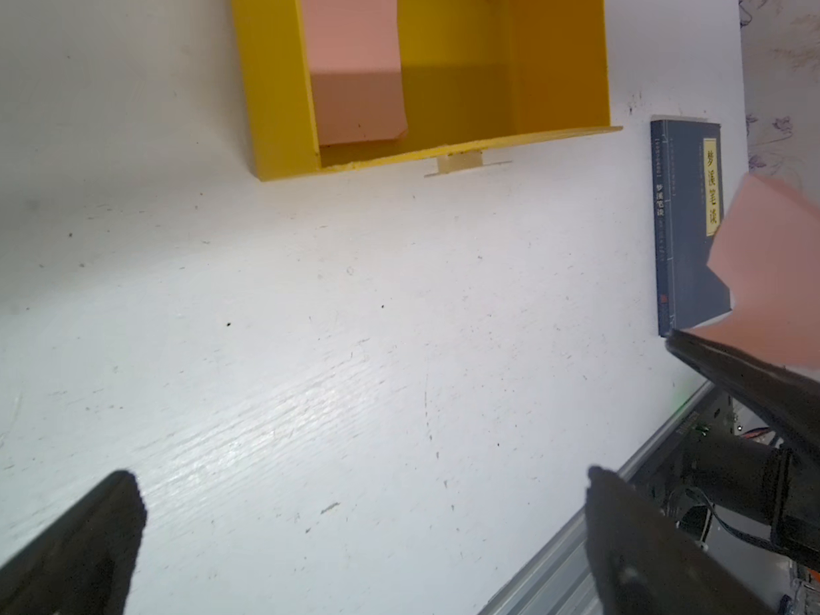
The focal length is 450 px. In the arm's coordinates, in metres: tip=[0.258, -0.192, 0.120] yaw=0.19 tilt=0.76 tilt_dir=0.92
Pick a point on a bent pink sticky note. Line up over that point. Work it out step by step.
Bent pink sticky note: at (818, 299)
Spot straight below the gripper: (220, 371)
Offset right in the image ~ 0.122 m
Offset up in the image ~ 0.035 m
Image right, in the arm's axes = (cos(yaw), sin(yaw)) = (cos(0.19), sin(0.19)) = (0.982, 0.189)
Image up, in the arm's axes = (-sin(yaw), cos(yaw)) = (-0.189, 0.982)
Move = offset right * image right + offset up * image up = 0.122 * (0.982, 0.189) + 0.035 * (-0.189, 0.982) = (0.113, 0.057) m
Goal = tip + move = (0.258, -0.192) + (0.113, 0.057) = (0.371, -0.135) m
Distance to move = sqrt(0.113**2 + 0.057**2) = 0.127 m
Lined up to begin with (within 0.02 m)? 0.127 >= 0.02, so no
